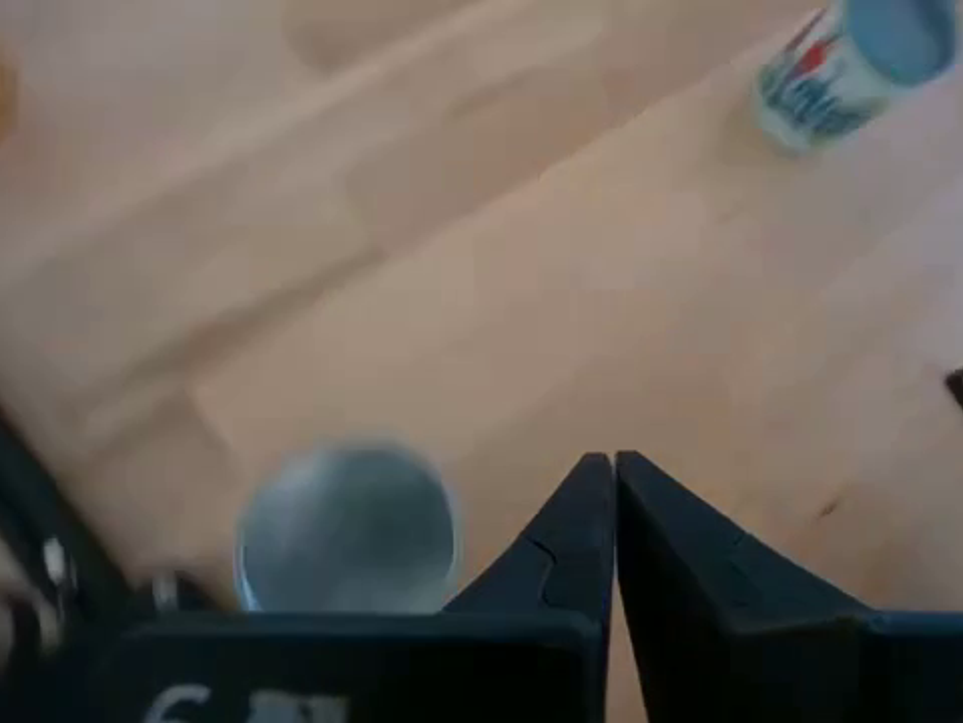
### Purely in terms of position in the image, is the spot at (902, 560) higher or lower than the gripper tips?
lower

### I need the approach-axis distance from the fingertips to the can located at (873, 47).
~24.9cm

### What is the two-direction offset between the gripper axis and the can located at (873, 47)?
14.9cm right and 9.4cm up

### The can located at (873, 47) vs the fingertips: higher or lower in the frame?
higher

